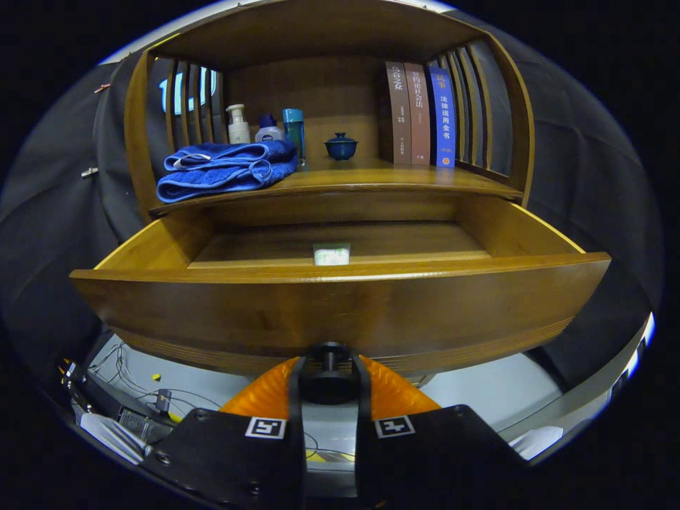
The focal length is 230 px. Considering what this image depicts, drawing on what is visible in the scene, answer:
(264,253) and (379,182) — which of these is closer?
(379,182)

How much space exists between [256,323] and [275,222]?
1.087ft

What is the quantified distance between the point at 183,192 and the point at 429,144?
42.1cm

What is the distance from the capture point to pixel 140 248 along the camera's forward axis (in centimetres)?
20.8

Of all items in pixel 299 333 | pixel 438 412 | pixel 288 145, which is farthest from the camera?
pixel 288 145

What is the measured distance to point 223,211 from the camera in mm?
402

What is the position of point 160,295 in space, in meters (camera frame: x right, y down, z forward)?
(-0.112, 0.028, 0.111)

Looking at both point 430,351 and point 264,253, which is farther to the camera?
point 264,253

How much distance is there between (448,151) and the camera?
1.222 feet

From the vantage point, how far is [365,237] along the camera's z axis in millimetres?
366

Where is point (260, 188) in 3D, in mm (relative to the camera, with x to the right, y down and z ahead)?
(-91, -90, 247)

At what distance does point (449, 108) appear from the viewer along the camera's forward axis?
0.314m

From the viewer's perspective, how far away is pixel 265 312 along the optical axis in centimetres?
11.6

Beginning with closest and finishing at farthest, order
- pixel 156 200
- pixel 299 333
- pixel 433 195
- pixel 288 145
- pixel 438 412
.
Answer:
pixel 438 412
pixel 299 333
pixel 156 200
pixel 288 145
pixel 433 195

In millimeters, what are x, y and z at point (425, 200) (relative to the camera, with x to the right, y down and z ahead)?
(156, -116, 394)

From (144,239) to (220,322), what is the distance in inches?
8.38

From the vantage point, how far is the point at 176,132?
264 millimetres

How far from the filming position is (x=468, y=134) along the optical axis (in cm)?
34.4

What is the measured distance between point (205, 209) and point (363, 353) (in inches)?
15.75

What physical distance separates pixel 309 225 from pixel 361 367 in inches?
13.15

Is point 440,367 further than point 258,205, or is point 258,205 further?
point 258,205

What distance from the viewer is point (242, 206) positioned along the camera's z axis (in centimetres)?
40.1

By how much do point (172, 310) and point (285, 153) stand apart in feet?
0.968
